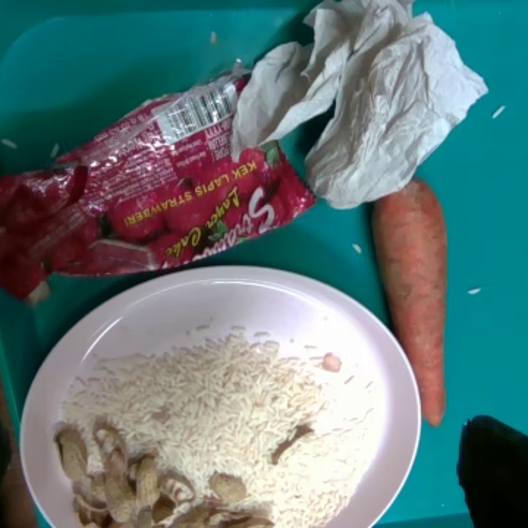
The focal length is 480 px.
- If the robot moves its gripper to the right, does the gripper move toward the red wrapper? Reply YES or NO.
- NO.
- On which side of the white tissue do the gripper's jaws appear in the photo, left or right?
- Left.
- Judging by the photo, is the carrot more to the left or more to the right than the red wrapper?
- Right.
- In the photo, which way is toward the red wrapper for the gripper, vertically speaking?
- Up.
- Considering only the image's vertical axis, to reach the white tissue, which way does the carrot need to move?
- Up.
